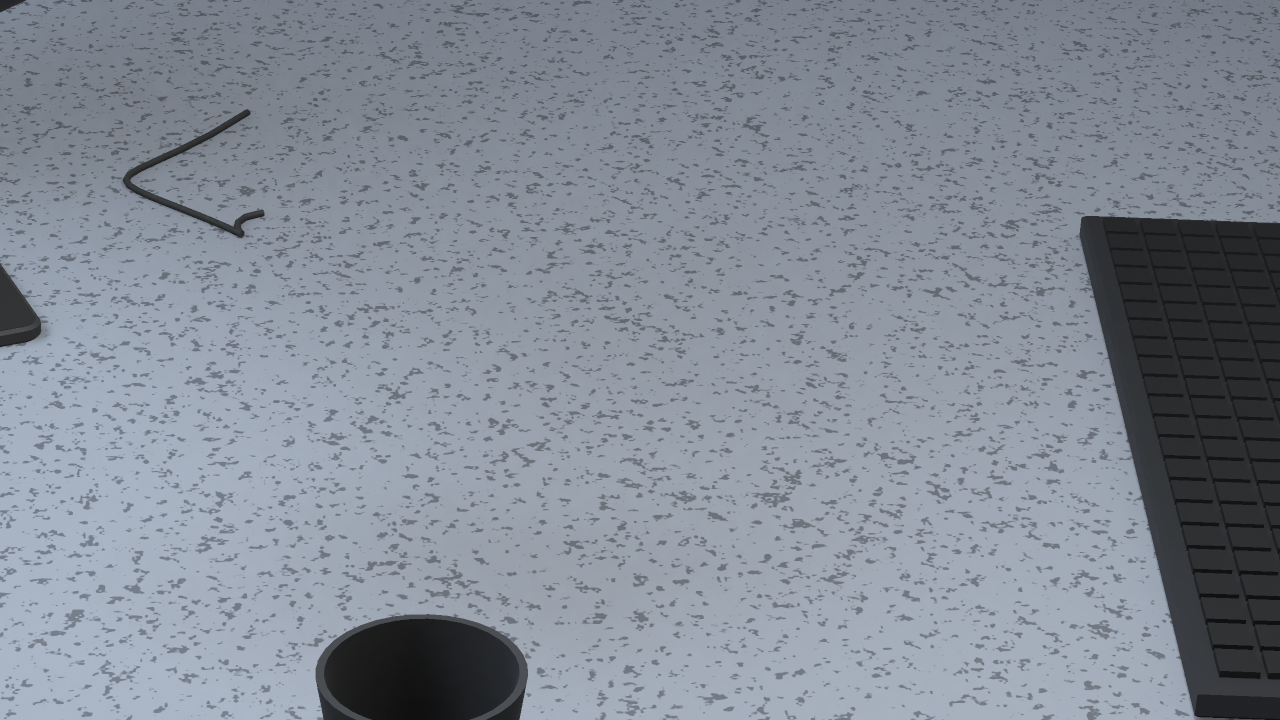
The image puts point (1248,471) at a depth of 138cm.
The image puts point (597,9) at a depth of 188cm.
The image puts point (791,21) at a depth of 187cm.
